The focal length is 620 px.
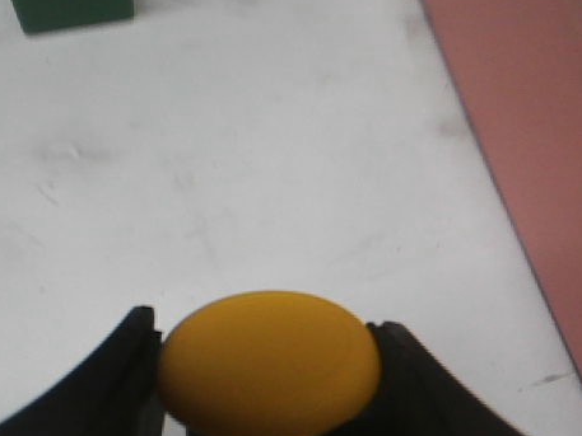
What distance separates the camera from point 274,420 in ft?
0.315

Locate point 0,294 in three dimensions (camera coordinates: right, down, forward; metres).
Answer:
(-0.114, 0.030, 0.243)

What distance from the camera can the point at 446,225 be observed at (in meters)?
0.283

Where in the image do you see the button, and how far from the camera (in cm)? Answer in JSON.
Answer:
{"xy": [270, 369], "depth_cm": 10.2}

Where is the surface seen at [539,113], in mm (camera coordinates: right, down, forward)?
(96, -40, 245)

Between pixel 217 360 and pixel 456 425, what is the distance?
0.040m

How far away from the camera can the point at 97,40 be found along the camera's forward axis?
284 mm

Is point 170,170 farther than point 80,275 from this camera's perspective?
Yes

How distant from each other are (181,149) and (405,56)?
0.120 meters

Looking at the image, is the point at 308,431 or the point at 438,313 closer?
the point at 308,431

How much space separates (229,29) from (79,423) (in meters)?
0.250

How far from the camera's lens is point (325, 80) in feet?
0.982

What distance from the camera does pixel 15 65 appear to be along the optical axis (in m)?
0.273

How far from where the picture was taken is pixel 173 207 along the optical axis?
267mm

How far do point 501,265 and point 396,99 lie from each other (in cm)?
9.1

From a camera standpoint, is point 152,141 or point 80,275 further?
point 152,141

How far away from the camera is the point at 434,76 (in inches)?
12.06

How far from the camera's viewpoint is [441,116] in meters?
0.300
